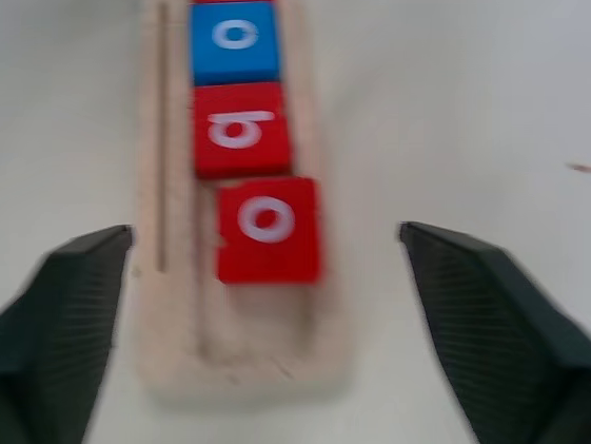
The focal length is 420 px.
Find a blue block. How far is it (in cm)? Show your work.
Location: (234, 35)
Edges: (191, 45), (276, 40)
Apparent size = √((276 − 191)² + (45 − 40)²) = 85 px
Real size ≈ 3.0 cm
Distance from the camera = focal length × real size / apparent size = 420 × 3.0 / 85 = 14.8 cm
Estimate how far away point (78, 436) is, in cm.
7.0
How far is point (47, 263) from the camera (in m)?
0.074
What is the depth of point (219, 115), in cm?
13.5
